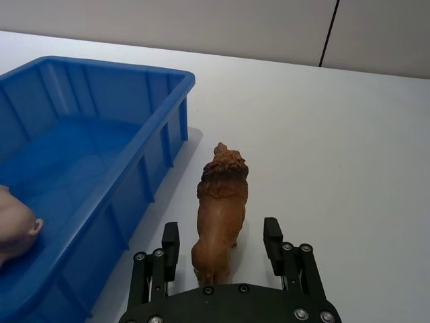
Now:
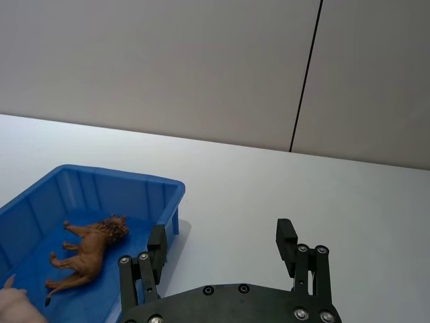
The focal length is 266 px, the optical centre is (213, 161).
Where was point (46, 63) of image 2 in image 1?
out of view
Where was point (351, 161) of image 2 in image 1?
[394, 76]
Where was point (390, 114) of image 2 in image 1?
out of view
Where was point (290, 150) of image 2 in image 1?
[320, 64]
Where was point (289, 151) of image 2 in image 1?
[319, 65]
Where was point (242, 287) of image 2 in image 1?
on the gripper
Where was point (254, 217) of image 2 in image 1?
[277, 127]
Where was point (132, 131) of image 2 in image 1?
[136, 47]
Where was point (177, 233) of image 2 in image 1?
[185, 138]
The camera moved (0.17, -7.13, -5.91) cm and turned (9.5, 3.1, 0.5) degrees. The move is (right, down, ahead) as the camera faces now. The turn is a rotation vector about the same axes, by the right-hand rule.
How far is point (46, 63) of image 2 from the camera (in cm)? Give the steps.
In image 1: out of view, so can't triangulate
Estimated depth ~ 58.9 cm
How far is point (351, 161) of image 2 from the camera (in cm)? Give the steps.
In image 1: (394, 76)
Lens distortion: small
With the camera's turn undone = (394, 76) rotated by (-9.5, -3.1, -0.5) degrees = (367, 123)
Shift in y = 123 - 161 = -38 px
Pixels from centre = 123 - 161 = -38 px
Depth = (focal length * move down - pixels from centre * move ahead) / shift = (266 * (-7.13) - (-38) * (-5.91)) / (-38) = (-1896.58 - 224.58) / (-38) = -2121.16 / (-38) = 55.8 cm
